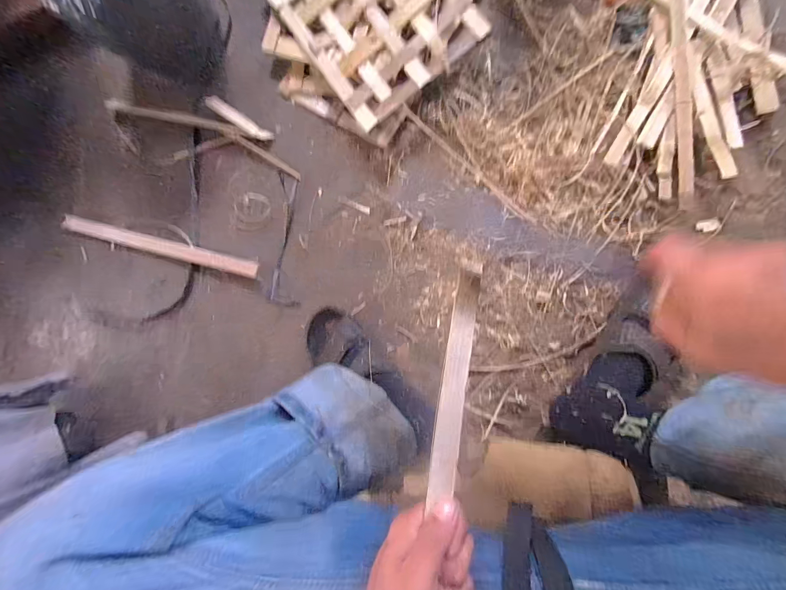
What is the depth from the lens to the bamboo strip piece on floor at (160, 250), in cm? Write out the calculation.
Opposite edges: (61, 222), (259, 271)
Real size parallel to the image plane ≈ 37.3 cm
Size in pixels = sqrt((259 - 61)^2 + (271 - 222)^2) = 204 px
Focal length ≈ 360 px
Distance from the camera = focal length * real size / size in pixels = 360 * 37.3 / 204 = 65.8 cm
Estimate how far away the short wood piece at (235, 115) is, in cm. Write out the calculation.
Opposite edges: (205, 97), (270, 141)
Real size parallel to the image plane ≈ 13.6 cm
Size in pixels = sqrt((270 - 205)^2 + (141 - 97)^2) = 78 px
Distance from the camera = focal length * real size / size in pixels = 360 * 13.6 / 78 = 62.8 cm
